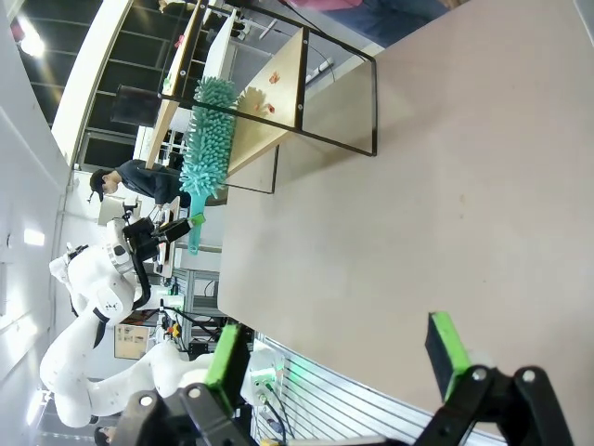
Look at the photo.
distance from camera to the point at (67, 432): 307 centimeters
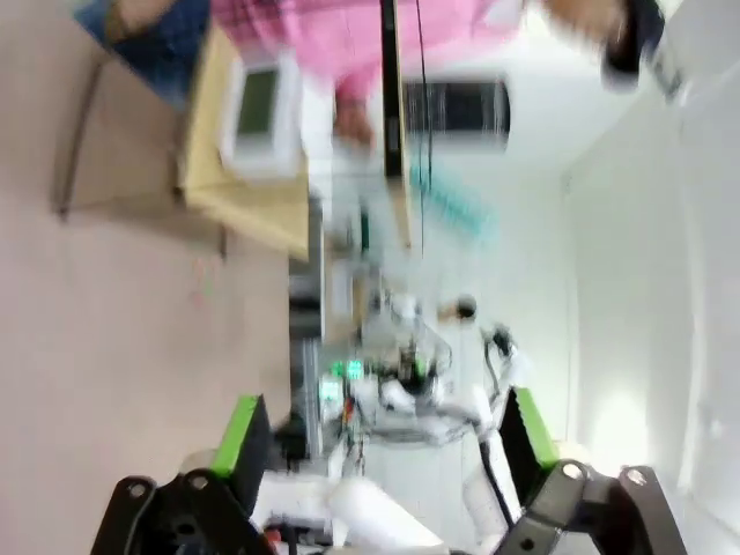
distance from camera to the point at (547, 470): 9 centimeters
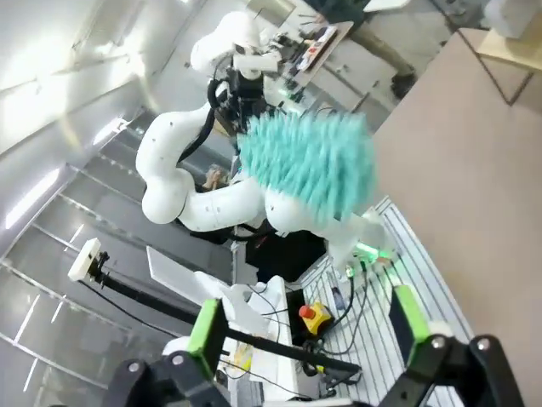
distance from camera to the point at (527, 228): 39 centimeters
